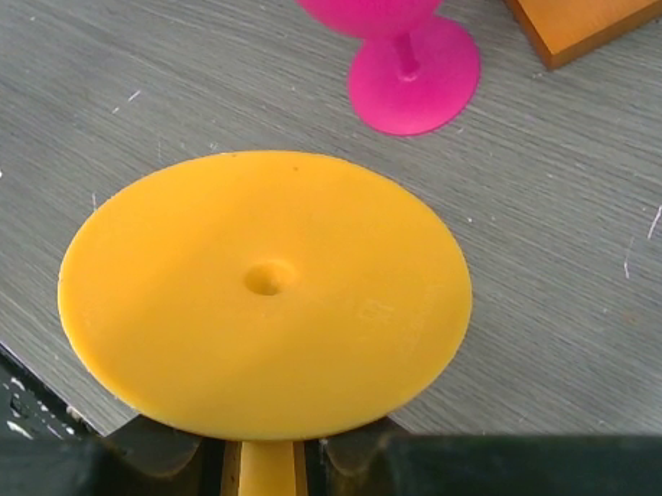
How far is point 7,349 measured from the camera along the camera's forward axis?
376mm

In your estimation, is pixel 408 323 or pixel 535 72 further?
pixel 535 72

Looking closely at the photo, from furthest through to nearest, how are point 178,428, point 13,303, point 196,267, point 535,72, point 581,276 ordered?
point 13,303
point 535,72
point 581,276
point 196,267
point 178,428

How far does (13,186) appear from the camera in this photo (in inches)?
15.95

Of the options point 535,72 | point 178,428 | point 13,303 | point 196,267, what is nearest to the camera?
point 178,428

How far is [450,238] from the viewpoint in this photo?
11.4 cm

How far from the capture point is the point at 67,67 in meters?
0.41

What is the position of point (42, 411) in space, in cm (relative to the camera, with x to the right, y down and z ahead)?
(-19.3, 10.9, 35.6)

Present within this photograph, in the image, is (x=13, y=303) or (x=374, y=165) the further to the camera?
(x=13, y=303)

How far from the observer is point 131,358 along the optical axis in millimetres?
85

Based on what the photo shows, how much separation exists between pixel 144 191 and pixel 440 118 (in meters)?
0.24

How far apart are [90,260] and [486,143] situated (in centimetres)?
26.1

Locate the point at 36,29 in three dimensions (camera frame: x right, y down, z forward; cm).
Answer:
(-23.2, -17.3, 43.3)

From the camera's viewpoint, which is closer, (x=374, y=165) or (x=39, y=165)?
(x=374, y=165)

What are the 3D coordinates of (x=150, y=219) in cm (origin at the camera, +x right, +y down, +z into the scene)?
(-3.5, -0.6, 10.9)

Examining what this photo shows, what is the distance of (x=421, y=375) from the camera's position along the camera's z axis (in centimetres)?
8.9

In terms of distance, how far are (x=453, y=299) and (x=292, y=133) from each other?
266 mm

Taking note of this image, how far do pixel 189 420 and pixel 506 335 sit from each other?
0.24m

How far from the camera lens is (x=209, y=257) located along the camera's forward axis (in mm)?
104

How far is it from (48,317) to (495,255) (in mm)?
291

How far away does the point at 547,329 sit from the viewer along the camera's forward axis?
0.29m

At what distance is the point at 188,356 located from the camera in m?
0.09

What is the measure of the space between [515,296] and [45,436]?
0.994 feet
